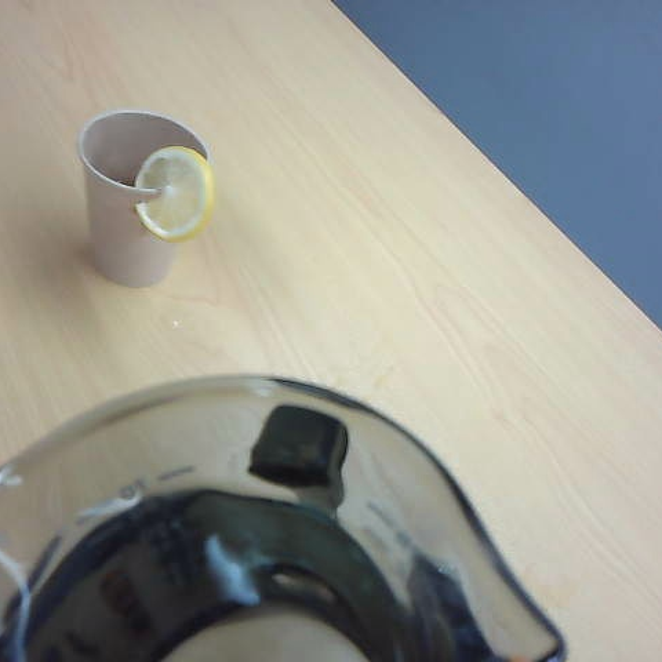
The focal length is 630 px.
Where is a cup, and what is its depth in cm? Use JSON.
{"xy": [119, 138], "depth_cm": 39.3}
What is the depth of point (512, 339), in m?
0.508
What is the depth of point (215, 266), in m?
0.460
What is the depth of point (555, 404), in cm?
47.6
